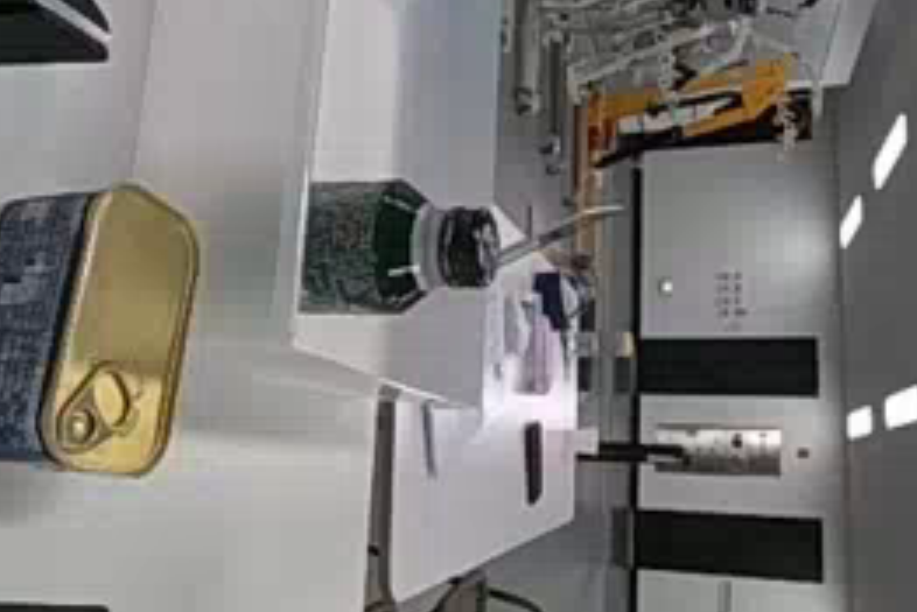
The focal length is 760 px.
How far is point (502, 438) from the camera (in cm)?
131.3
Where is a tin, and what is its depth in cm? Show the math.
Position in the image: (124, 333)
Endpoints: (50, 463), (95, 194)
Size in the image = sqrt((95 - 50)**2 + (463 - 194)**2) = 273 px
Real size ~ 9.1 cm
Distance = focal length * real size / size in the image = 760 * 9.1 / 273 = 25.3 cm
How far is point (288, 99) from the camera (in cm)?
31.0
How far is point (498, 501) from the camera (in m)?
1.28
